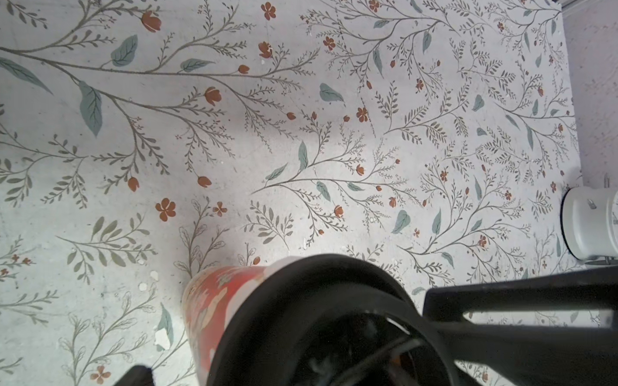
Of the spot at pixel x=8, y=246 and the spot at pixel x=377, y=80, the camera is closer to the spot at pixel x=8, y=246.
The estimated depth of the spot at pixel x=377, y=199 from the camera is 31.7 centimeters.
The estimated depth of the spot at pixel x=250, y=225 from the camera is 24.7 centimeters.
